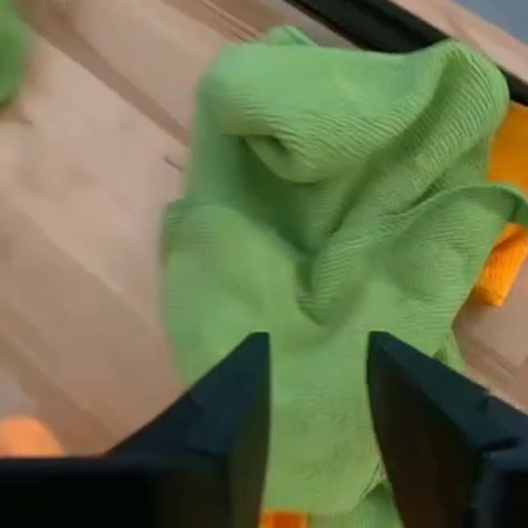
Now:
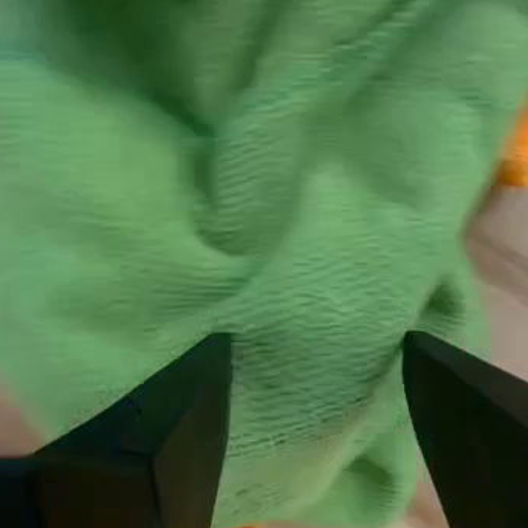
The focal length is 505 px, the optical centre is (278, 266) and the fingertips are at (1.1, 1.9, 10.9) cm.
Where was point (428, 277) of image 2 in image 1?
[430, 346]
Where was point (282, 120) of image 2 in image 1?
[356, 249]
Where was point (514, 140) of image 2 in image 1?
[487, 277]
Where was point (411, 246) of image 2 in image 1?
[423, 324]
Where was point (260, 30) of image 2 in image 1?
[349, 202]
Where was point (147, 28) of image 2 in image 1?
[285, 197]
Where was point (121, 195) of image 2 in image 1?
[263, 282]
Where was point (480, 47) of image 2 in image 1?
[465, 222]
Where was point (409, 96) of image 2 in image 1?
[425, 244]
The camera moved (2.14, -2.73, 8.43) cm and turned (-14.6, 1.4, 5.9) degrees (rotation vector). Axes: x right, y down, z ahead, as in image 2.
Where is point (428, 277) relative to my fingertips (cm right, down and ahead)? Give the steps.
Same point in image 1: (430, 346)
Lens distortion: small
With the camera's turn undone = (430, 346) rotated by (14.6, -1.4, -5.9) degrees = (417, 201)
Shift in y = 201 − 277 = -76 px
Pixels from centre = 201 − 266 = -65 px
Depth = (focal length × move down − pixels from centre × move ahead) ÷ shift = (505 × (-2.73) − (-65) × 8.43) ÷ (-76) = (-1378.65 − (-547.95)) ÷ (-76) = -830.7 ÷ (-76) = 10.9 cm
Right of the camera = (x − centre x) × depth ÷ focal length = (428 − 278) × 10.9 ÷ 505 = 3.2 cm
Down from the camera = (y − centre y) × depth ÷ focal length = (277 − 266) × 10.9 ÷ 505 = 0.2 cm
From the fingertips = (right, down, depth) − fingertips = (3.2, 0.2, 10.9) − (1.1, 1.9, 10.9) = (2.1, -1.7, 0.0) cm
Would closing now pinch that exact spot? maybe
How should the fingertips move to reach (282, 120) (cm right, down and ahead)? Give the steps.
Same point in image 1: (356, 249)
Lens distortion: small
With the camera's turn undone = (356, 249) rotated by (14.6, -1.4, -5.9) degrees = (337, 109)
Shift in x = 337 − 282 = 55 px
Pixels from centre = 337 − 278 = 59 px
Depth = (focal length × move right − pixels from centre × move ahead) ÷ shift = (505 × 2.14 − 59 × 8.43) ÷ 55 = (1080.7 − 497.37) ÷ 55 = 583.33 ÷ 55 = 10.6 cm
Right of the camera = (x − centre x) × depth ÷ focal length = (282 − 278) × 10.6 ÷ 505 = 0.1 cm
Down from the camera = (y − centre y) × depth ÷ focal length = (120 − 266) × 10.6 ÷ 505 = -3.1 cm
From the fingertips = (right, down, depth) − fingertips = (0.1, -3.1, 10.6) − (1.1, 1.9, 10.9) = (-1.0, -5.0, -0.3) cm
Would closing now pinch that exact spot? no
